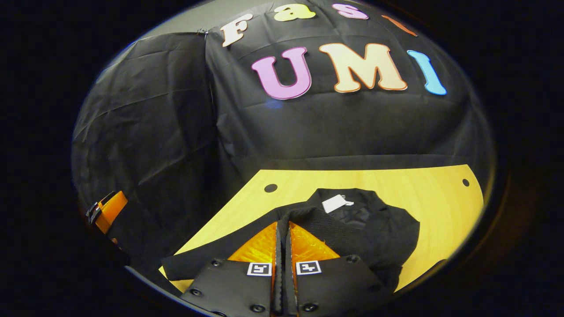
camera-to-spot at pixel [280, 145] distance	800 millimeters
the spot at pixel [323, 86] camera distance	529 millimeters
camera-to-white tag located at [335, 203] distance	396 millimeters
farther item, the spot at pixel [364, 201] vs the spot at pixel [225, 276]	The spot at pixel [364, 201]
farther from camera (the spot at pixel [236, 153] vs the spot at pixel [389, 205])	The spot at pixel [236, 153]
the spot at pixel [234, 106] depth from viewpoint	743 millimeters
